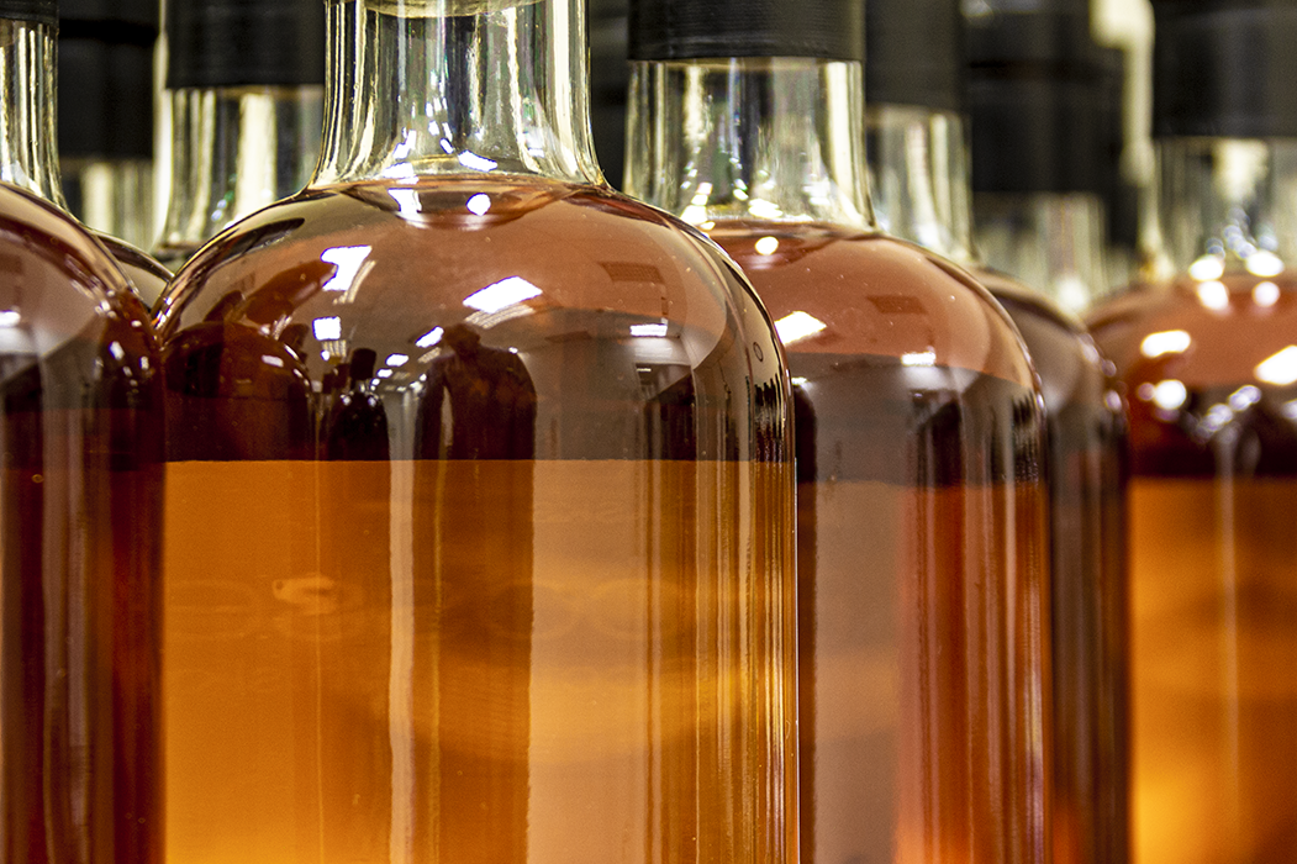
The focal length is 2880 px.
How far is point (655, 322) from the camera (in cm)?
36.1
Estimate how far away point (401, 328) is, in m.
0.353
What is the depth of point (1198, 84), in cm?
54.2
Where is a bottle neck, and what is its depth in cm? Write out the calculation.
Location: (460, 80)
Endpoints: (330, 87), (585, 75)
Size in pixels = √((585 - 330)² + (87 - 75)²) = 255 px
Physical size ≈ 3.4 cm
Depth = focal length · physical size / size in pixels = 2880 · 3.4 / 255 = 38.4 cm
